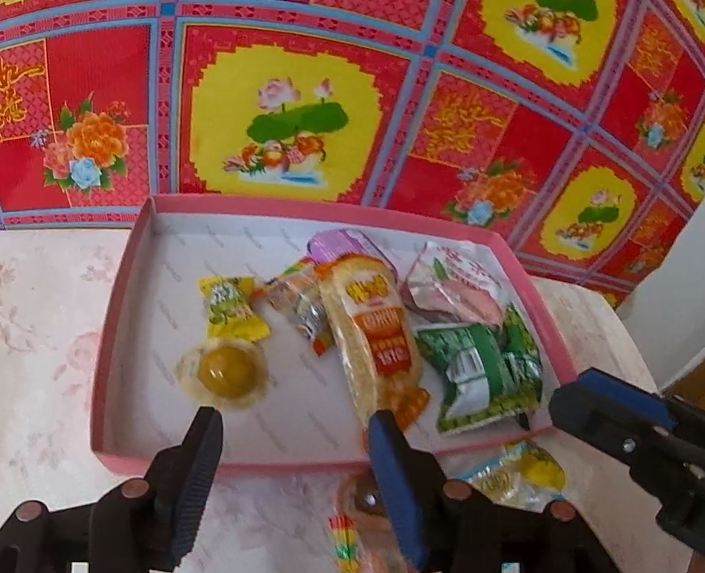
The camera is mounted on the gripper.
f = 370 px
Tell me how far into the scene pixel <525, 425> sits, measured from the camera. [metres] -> Close to 0.208 metres.
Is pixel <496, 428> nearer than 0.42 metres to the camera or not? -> Yes
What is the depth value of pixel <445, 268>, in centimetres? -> It's 24.5 centimetres away.
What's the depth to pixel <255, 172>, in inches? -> Depth: 9.0 inches.
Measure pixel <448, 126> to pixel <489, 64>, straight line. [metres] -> I get 0.054 metres.
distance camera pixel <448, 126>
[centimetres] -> I'd say 23.0 centimetres.
